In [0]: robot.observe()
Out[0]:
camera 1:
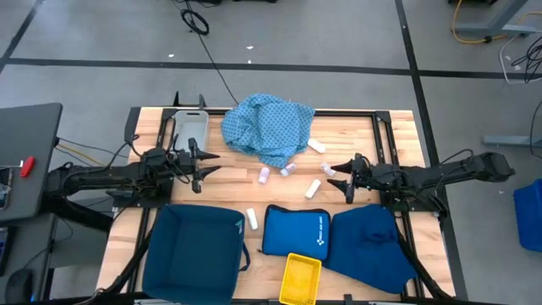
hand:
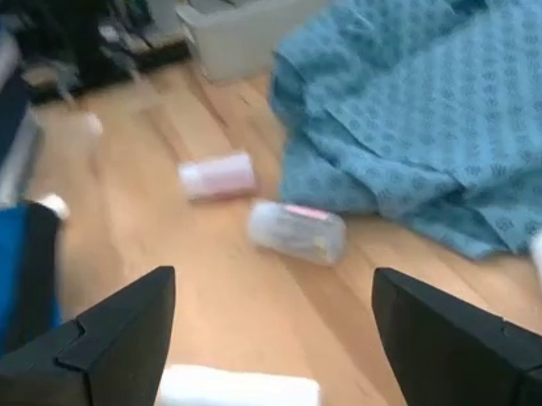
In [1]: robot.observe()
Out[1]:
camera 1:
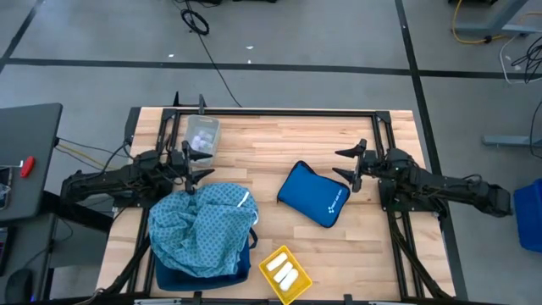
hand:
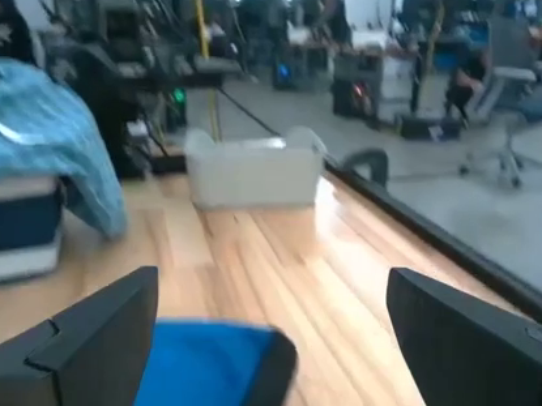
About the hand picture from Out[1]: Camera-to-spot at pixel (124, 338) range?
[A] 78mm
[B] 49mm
A
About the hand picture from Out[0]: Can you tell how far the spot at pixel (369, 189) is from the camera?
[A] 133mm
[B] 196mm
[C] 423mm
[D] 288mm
D
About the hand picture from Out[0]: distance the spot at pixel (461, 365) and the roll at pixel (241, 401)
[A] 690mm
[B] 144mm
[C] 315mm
B
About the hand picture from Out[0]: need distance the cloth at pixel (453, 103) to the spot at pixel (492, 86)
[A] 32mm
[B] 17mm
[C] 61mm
A
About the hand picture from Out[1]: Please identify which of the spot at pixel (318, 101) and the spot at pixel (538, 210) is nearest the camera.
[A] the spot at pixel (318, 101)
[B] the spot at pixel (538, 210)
B
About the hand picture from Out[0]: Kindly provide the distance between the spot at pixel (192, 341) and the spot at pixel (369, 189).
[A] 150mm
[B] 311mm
A
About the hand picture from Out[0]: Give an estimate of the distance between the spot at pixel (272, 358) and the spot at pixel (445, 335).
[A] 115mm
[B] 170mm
B
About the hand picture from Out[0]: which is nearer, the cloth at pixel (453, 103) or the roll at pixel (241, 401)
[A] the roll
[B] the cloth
A
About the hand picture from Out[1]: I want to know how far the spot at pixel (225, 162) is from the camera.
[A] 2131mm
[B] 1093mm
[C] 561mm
C
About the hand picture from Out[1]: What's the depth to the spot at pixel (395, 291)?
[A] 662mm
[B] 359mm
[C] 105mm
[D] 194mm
C
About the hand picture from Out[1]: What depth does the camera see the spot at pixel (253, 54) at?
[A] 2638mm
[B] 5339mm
B
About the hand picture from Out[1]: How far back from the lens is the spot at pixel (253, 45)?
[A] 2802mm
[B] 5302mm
B
